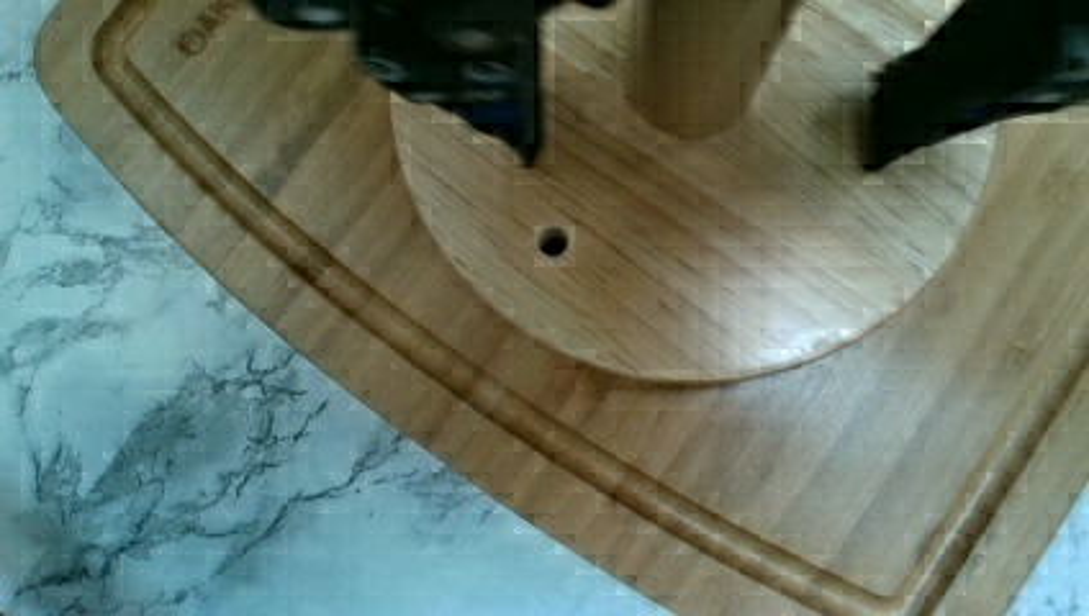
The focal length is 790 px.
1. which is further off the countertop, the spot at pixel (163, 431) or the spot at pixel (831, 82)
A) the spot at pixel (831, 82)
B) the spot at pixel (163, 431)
A)
